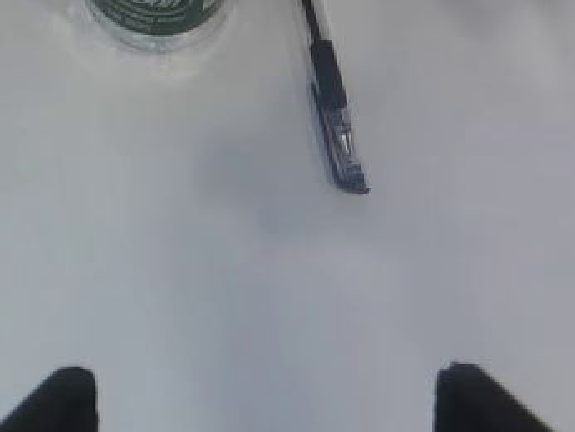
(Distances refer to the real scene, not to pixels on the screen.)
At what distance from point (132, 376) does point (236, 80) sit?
0.13m

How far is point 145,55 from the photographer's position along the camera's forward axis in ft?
1.11

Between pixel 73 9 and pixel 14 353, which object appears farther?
pixel 73 9

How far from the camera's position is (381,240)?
1.124 ft

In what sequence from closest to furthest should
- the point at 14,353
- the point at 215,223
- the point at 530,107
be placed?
the point at 14,353, the point at 215,223, the point at 530,107

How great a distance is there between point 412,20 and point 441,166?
0.222ft

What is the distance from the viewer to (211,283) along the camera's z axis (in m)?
0.33

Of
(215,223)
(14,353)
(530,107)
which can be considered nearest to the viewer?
(14,353)

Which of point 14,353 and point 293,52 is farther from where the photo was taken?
point 293,52

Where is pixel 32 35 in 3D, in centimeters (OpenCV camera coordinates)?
(-10.5, -7.4, 33.2)

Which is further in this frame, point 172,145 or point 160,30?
point 172,145

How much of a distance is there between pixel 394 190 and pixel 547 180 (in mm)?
69

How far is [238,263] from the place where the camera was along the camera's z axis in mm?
329

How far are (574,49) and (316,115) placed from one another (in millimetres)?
126

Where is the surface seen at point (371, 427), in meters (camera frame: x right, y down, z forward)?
(0.033, 0.084, 0.326)

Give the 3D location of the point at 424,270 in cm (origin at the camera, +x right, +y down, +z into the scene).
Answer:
(5.7, 2.2, 34.3)

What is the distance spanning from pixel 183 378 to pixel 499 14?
21.4 centimetres

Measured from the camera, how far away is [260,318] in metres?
0.33

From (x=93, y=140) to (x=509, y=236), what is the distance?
17.9 cm

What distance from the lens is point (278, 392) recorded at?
32.2 cm

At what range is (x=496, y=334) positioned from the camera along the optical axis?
1.127ft

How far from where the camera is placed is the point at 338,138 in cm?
34.3

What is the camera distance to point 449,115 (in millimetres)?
360
